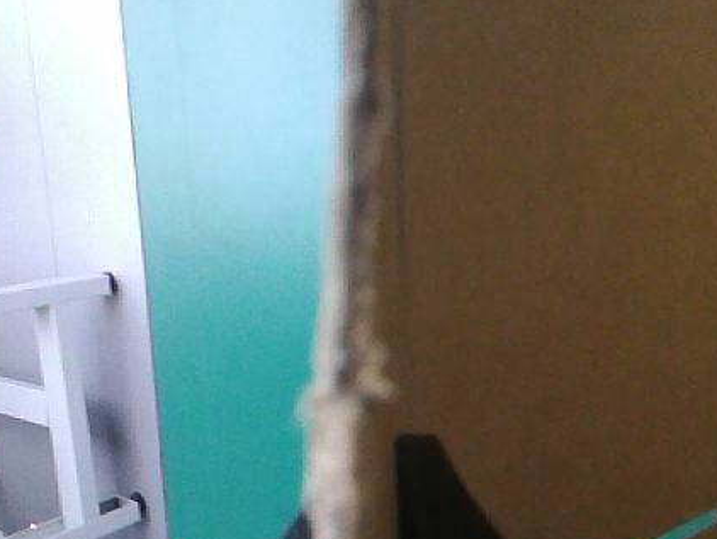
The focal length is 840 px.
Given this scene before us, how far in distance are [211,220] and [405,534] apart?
39.6 cm

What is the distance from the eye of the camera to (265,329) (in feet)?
1.480

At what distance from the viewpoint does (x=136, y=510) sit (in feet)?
5.888

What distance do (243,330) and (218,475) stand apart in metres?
0.095

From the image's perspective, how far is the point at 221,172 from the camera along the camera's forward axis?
18.15 inches

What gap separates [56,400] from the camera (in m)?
1.762

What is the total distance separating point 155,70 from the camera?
492mm

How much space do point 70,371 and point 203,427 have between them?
1366 millimetres

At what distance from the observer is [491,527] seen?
3.55 inches

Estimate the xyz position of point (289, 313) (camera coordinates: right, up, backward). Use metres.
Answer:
(-0.036, -0.023, -0.437)

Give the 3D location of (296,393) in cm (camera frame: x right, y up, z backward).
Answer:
(-3.2, -6.5, -44.0)

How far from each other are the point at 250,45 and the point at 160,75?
8.2 centimetres

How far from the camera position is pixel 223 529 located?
50.0 cm

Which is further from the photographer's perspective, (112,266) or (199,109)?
(112,266)

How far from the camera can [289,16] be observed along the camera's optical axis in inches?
16.17

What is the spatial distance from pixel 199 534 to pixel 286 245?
0.665ft

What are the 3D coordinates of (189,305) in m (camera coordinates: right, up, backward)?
(-0.100, -0.021, -0.498)

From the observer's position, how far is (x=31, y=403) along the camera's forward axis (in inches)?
74.07

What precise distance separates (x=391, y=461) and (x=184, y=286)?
16.08 inches

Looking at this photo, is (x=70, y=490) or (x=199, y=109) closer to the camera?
(x=199, y=109)
